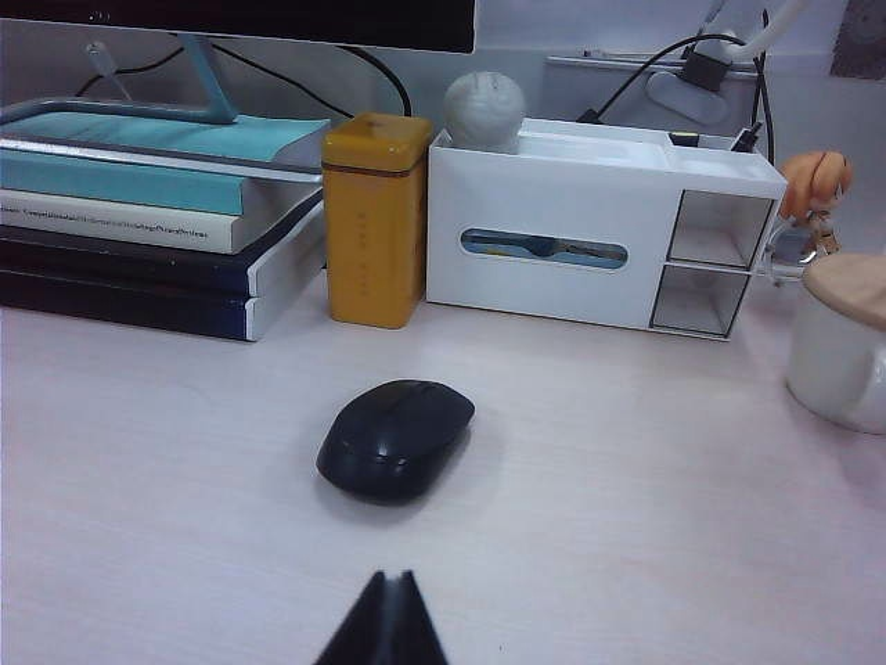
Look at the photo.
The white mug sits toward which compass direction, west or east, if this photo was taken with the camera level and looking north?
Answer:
east
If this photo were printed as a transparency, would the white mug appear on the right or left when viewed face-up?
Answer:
right
